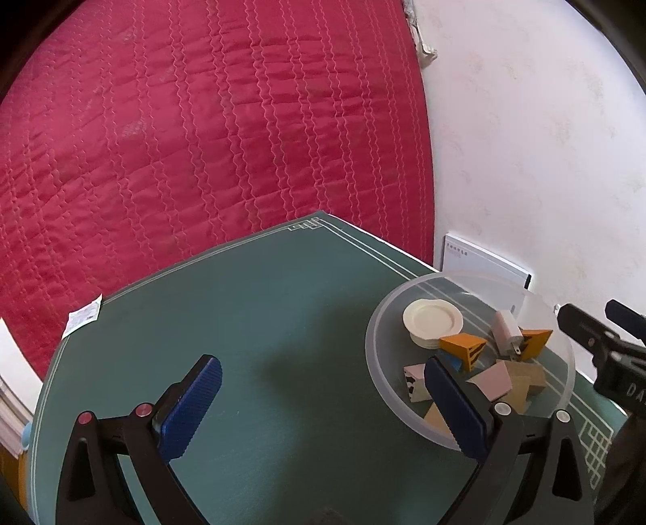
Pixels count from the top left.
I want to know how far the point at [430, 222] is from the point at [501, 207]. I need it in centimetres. My estimate is 32.0 cm.
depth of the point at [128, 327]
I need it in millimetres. That's 344 mm.
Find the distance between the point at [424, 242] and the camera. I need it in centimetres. Estimated at 95.2 cm.
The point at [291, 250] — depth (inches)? Close to 18.9 in.
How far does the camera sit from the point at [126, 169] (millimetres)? Looks like 403 mm.
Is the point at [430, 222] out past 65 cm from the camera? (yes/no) yes
